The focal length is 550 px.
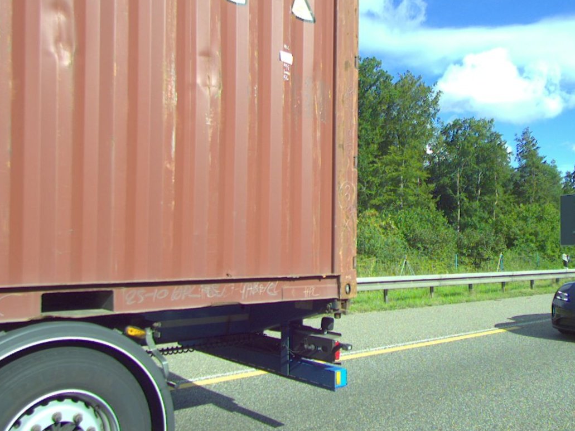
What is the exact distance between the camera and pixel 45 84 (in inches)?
105

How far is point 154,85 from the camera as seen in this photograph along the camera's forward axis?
2996mm

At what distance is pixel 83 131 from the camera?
9.10 ft

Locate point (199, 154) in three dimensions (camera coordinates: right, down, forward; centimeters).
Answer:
(-50, -33, 316)

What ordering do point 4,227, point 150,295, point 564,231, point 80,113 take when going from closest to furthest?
point 4,227, point 80,113, point 150,295, point 564,231

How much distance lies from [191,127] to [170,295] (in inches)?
35.9

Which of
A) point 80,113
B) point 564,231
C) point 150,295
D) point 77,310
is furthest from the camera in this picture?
point 564,231

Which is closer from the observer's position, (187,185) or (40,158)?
(40,158)

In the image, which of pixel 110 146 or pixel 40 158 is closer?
pixel 40 158

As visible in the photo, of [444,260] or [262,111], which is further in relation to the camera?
[444,260]

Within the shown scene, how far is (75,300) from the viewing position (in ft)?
10.9

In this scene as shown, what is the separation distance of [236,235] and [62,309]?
3.59 ft

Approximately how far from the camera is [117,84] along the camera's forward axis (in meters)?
2.87

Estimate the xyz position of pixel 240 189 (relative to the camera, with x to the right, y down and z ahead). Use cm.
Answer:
(-29, -15, 339)

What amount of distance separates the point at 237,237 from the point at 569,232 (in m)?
22.5

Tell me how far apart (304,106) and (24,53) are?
1.74m

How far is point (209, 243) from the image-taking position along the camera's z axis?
319 cm

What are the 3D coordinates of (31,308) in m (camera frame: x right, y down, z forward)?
(-1.25, 0.44, 2.70)

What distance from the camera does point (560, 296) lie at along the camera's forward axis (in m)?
9.26

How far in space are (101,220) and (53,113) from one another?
549 millimetres

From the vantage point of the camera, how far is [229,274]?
328 cm

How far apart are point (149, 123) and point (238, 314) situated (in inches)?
79.0

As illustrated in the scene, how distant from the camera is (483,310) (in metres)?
12.8
